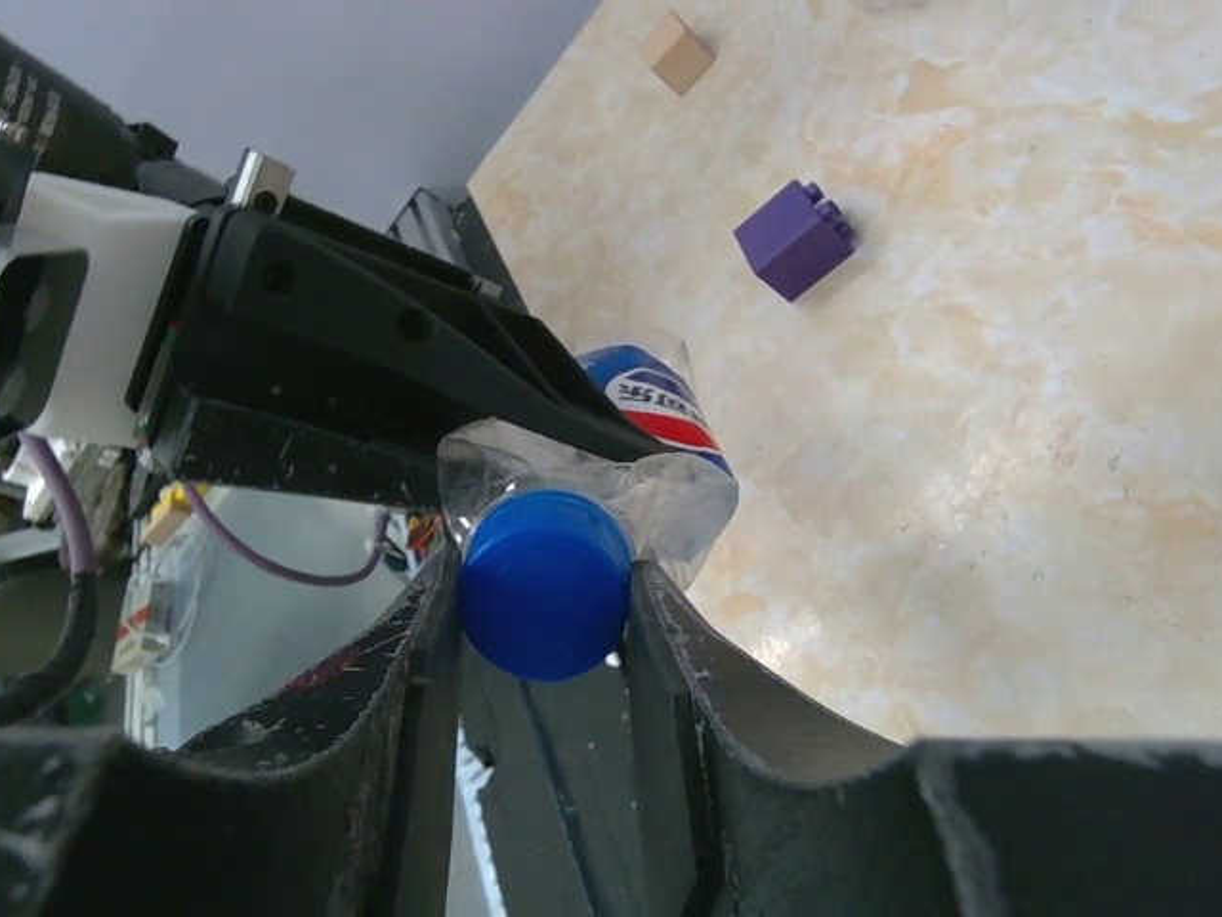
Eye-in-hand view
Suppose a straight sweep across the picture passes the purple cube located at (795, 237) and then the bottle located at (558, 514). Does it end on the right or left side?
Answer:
Left.
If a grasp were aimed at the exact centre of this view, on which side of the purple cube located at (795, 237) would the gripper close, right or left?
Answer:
Left.
